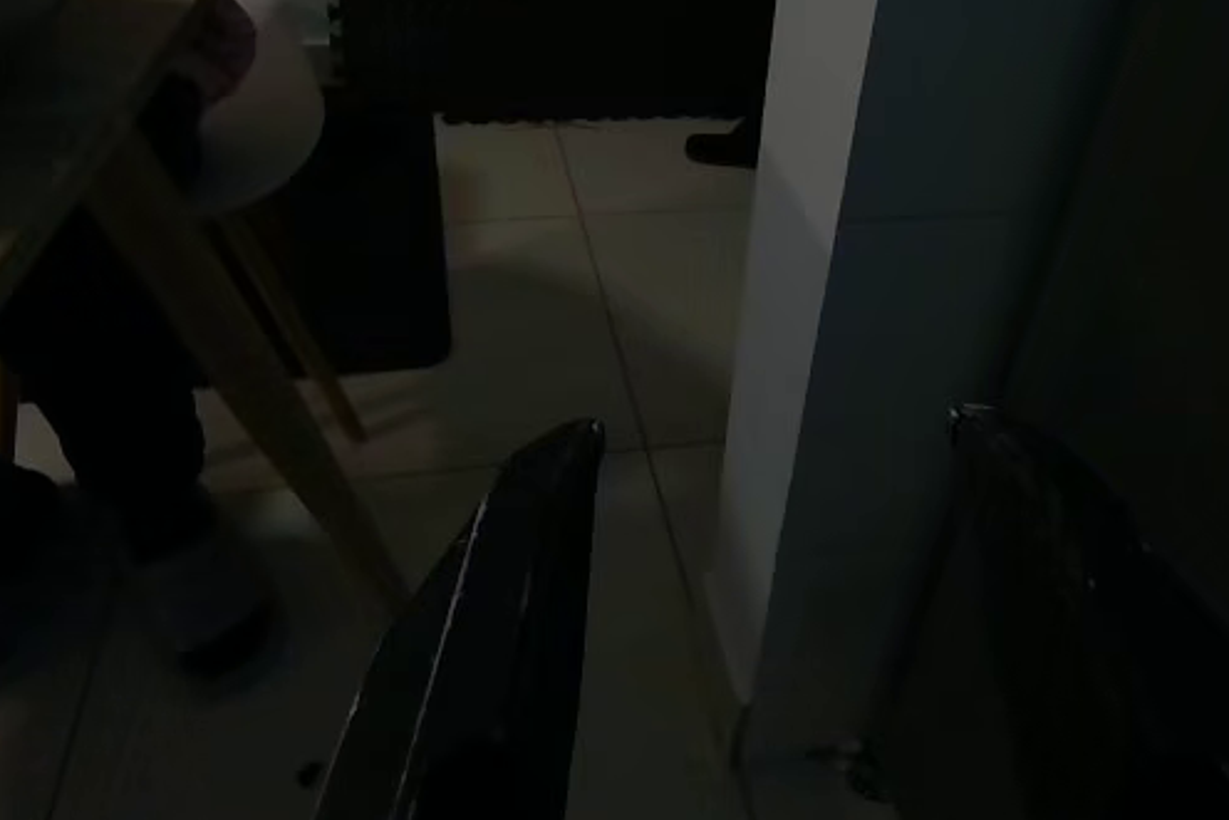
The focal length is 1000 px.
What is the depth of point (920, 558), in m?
0.75
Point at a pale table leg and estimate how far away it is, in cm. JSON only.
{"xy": [132, 196], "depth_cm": 53.1}
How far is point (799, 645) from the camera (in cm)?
78.5
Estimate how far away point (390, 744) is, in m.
0.07
